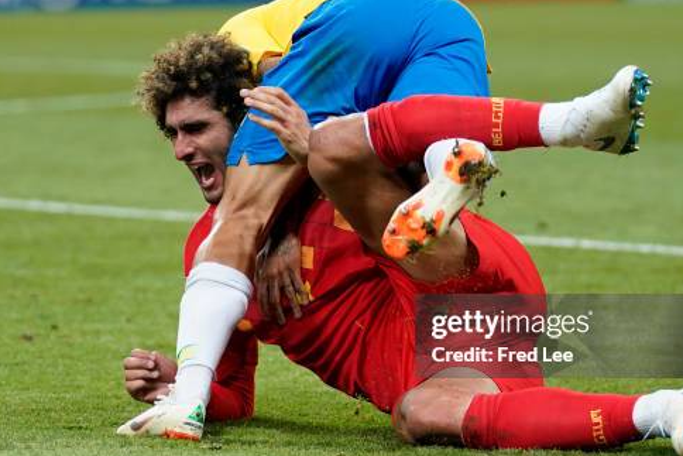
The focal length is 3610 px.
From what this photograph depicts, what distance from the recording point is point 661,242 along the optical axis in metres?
18.6

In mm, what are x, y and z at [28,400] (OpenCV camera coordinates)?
(-998, 550, 11513)

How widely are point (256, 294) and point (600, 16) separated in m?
46.4

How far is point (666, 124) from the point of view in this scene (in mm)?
30100

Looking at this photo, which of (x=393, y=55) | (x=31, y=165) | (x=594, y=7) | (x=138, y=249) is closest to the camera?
(x=393, y=55)

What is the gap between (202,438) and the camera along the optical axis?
10.2 metres

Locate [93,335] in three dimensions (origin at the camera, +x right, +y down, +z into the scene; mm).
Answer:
(-964, 418, 14044)

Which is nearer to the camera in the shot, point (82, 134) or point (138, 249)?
point (138, 249)

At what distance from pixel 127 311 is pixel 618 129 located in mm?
5693

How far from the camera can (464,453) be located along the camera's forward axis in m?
9.63

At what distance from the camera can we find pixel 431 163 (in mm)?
9524

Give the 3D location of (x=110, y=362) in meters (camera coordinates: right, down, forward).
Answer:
(-0.83, 0.48, 13.03)

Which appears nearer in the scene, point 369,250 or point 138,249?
point 369,250

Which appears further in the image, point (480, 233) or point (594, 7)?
point (594, 7)

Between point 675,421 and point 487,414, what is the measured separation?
2.50 feet

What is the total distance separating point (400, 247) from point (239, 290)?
1.40 meters

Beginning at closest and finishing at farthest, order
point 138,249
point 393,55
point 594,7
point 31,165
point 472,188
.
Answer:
point 472,188, point 393,55, point 138,249, point 31,165, point 594,7

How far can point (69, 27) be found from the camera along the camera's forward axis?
2082 inches

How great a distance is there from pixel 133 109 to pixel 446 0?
21.2 meters

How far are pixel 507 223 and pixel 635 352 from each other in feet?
25.2

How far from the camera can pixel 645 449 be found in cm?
973

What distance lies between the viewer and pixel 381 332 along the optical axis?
1070cm

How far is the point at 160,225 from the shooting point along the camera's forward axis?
1997cm
